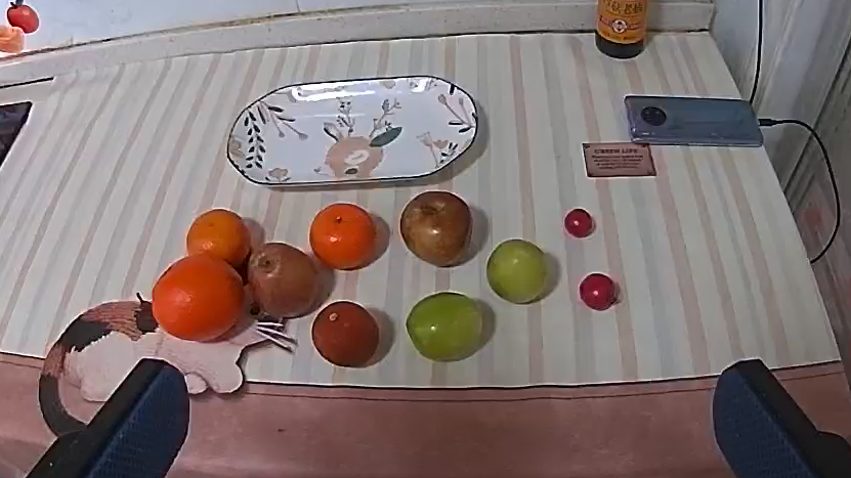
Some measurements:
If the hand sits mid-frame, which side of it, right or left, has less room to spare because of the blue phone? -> right
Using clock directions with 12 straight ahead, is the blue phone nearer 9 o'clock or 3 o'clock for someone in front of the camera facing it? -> 9 o'clock
